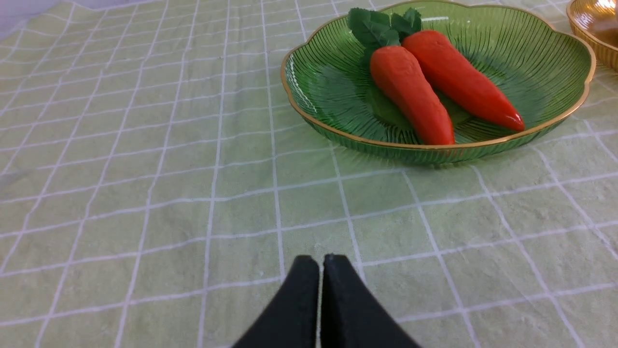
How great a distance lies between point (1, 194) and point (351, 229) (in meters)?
0.288

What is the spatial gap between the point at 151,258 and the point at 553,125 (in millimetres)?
276

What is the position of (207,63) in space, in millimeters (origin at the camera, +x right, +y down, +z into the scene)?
(-116, -130, 488)

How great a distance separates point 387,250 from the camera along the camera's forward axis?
265 mm

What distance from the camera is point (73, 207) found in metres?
0.332

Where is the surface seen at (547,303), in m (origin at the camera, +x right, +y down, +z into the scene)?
(0.123, 0.064, 0.228)

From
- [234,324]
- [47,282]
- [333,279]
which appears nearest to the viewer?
[333,279]

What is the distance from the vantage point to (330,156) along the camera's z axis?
0.339m

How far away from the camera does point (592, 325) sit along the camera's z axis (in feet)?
0.712

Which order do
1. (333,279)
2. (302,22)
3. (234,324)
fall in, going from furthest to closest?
1. (302,22)
2. (234,324)
3. (333,279)

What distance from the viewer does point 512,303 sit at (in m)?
0.230

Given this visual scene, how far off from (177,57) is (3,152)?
7.96 inches

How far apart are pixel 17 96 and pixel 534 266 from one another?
0.520m

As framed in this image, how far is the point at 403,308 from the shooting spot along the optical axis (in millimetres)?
235

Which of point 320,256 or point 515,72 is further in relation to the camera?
point 515,72

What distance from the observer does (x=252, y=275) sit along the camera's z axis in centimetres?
26.3

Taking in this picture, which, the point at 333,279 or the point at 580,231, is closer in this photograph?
the point at 333,279

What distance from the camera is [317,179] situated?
32.1 centimetres

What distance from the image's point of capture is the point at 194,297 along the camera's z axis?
0.842 ft

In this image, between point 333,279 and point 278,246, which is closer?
point 333,279

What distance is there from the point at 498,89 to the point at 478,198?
107 mm

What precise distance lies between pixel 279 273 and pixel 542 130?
197mm

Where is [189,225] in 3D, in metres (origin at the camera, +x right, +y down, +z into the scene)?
(-0.084, 0.032, 0.302)
